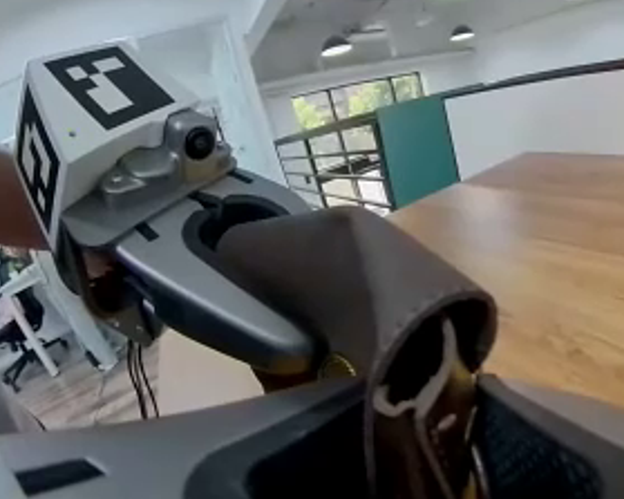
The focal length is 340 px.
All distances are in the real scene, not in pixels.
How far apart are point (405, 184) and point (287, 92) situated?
3855mm

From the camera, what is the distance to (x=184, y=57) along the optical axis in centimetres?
347.2

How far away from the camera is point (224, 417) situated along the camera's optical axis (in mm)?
82

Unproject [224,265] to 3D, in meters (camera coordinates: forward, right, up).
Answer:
(0.154, -0.038, -0.007)

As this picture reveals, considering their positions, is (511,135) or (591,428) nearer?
(591,428)

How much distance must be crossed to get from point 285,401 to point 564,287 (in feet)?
1.144

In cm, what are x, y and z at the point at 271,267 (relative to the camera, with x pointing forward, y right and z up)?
(13.7, -1.6, -0.7)

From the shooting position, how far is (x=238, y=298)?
0.460 feet

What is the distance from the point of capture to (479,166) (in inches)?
41.98

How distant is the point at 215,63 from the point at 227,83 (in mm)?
306

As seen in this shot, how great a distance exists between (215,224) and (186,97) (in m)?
0.079

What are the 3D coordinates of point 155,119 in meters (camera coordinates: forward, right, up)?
(0.180, -0.087, 0.066)

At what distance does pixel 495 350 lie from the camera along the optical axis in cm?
27.7

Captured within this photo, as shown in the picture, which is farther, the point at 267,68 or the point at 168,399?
the point at 267,68

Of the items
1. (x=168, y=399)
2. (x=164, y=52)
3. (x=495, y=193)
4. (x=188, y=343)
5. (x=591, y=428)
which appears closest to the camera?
(x=591, y=428)

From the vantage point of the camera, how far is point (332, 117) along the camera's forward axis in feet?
16.653

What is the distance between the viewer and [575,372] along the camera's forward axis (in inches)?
8.32

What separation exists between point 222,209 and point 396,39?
5.733 meters

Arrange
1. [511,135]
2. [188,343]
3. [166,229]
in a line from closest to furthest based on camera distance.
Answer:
1. [166,229]
2. [188,343]
3. [511,135]

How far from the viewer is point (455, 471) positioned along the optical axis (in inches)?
3.59

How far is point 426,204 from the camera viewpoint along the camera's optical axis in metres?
0.700

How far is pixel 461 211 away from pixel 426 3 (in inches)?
224.80

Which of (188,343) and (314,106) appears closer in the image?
(188,343)
